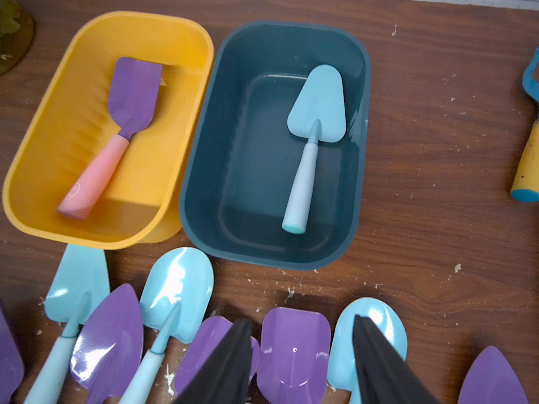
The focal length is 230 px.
Seen from the camera, is the motion left or right when the hand shifts sideways from where the rounded light-blue blade at (390, 326) is to where the square purple blade at (293, 350) is? Format: JSON
Answer:
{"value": "left"}
Sweeping your eyes left to right across the picture, which one do you see second, the square purple blade at (293, 350) or the rounded light-blue blade at (390, 326)? Format: JSON
Answer:
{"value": "the rounded light-blue blade"}
Panning which way, right or left, would be sensible if you want the yellow box at (49, 122) centred in the shot? Format: JSON
Answer:
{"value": "left"}
